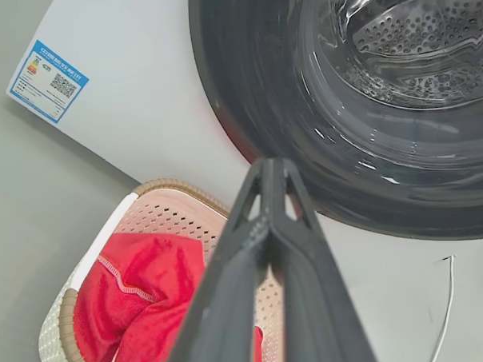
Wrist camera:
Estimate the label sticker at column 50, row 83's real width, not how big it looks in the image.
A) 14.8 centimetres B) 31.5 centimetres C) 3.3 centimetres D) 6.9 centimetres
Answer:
D)
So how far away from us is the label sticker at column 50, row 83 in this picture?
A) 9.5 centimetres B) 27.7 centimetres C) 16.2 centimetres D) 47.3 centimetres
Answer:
D)
